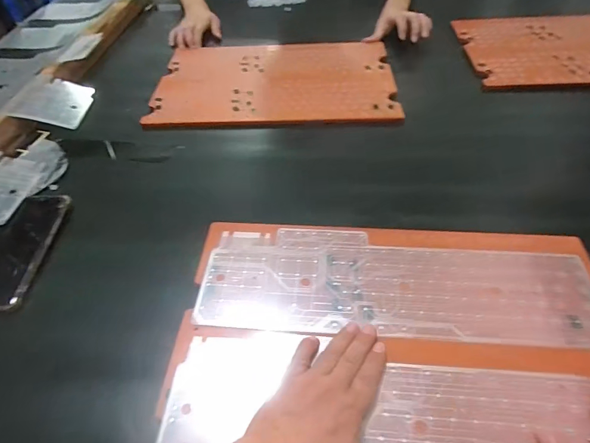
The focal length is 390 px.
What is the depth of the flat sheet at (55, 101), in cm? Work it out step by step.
Edge pixels: (4, 113), (95, 90)
True span ~ 16.6 cm
Span in the image = sqrt((95 - 4)**2 + (113 - 90)**2) = 94 px
Depth = focal length * true span / span in the image = 390 * 16.6 / 94 = 68.9 cm
